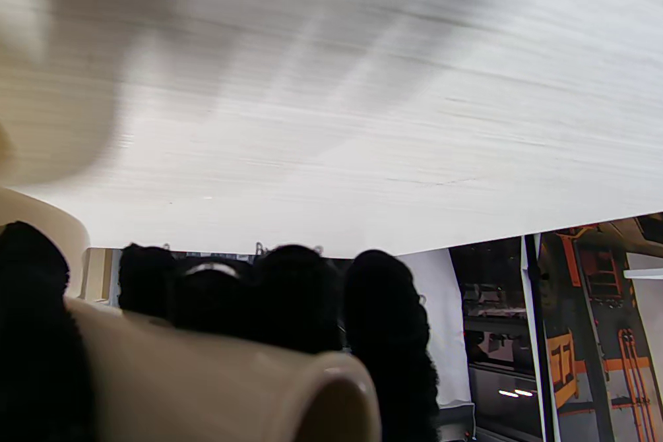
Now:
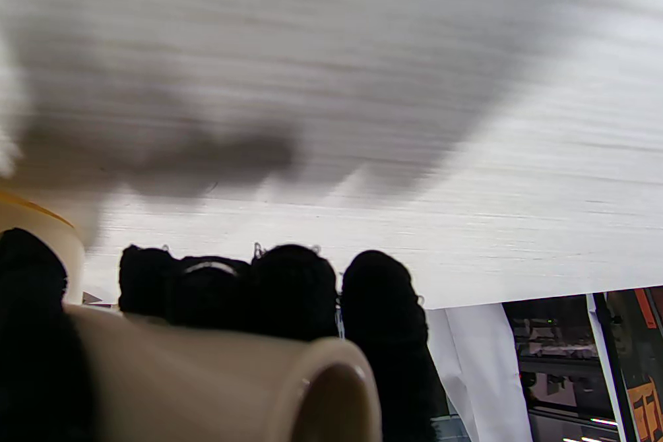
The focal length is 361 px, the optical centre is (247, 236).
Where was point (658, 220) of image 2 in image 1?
[517, 131]
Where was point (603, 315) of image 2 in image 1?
[533, 272]
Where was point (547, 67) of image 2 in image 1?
out of view
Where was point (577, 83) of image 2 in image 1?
out of view
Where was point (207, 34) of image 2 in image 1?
out of view
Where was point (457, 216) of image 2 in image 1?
[341, 118]
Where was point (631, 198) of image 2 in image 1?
[482, 99]
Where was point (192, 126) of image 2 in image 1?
out of view
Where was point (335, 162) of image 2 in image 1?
[199, 34]
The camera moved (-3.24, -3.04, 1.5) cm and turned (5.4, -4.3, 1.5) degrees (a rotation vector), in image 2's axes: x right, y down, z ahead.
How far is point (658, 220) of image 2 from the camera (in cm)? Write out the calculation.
Match in image 1: (517, 131)
Lens distortion: too large to triangulate
Depth: about 14.5 cm
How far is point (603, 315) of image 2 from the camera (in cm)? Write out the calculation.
Match in image 1: (533, 272)
Lens distortion: too large to triangulate
Depth: about 89.4 cm
